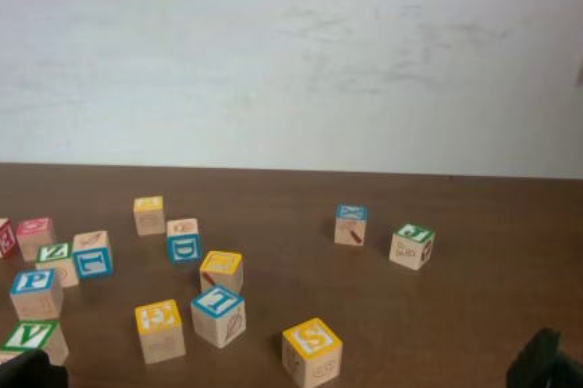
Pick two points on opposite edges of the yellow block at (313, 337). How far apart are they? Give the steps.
Actual size ≈ 2.8 cm
Edge pixels: (294, 346), (330, 331)
Apparent size = sqrt((330 - 294)^2 + (346 - 331)^2) = 39 px
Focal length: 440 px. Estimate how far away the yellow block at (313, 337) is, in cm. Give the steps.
Depth = focal length * actual size / apparent size = 440 * 2.8 / 39 = 31.6 cm
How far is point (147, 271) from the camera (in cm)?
42.4
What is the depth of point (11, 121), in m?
0.642
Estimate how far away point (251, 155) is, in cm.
63.9
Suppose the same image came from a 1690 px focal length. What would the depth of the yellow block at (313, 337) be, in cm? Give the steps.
Depth = focal length * actual size / apparent size = 1690 * 2.8 / 39 = 121.3 cm
